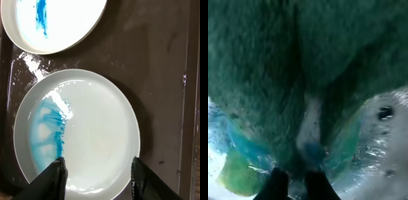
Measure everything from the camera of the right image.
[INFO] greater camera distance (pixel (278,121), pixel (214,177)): Pixel (214,177)
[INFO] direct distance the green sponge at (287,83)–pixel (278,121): 1.7cm
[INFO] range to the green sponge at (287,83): 7.2cm
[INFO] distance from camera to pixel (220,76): 7.2cm
